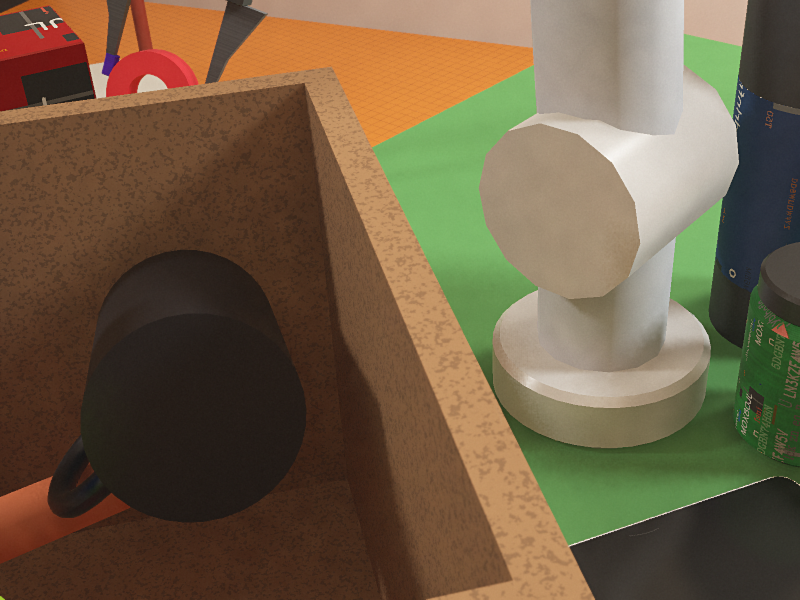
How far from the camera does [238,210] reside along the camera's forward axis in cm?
46.1

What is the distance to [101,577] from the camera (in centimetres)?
51.0

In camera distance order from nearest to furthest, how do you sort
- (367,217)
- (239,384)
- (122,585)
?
(367,217)
(239,384)
(122,585)

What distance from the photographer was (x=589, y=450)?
1.870ft

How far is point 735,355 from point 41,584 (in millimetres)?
399

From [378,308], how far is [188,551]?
0.782ft

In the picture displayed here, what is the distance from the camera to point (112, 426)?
363 millimetres

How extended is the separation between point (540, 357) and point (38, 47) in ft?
1.01

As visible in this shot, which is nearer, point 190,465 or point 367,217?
point 367,217

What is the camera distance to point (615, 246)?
0.50m

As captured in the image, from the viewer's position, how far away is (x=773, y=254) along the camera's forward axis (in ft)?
1.75

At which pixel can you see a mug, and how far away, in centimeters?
(184, 395), 36.6 centimeters

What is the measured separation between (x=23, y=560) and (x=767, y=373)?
0.37 metres

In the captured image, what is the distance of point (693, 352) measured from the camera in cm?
57.9

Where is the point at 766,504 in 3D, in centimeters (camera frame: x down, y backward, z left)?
(9.9, -51.9, -17.7)

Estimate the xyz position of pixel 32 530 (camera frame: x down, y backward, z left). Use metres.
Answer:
(0.092, -0.429, 0.146)

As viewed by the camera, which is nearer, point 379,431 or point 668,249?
point 379,431

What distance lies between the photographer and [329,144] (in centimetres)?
39.0
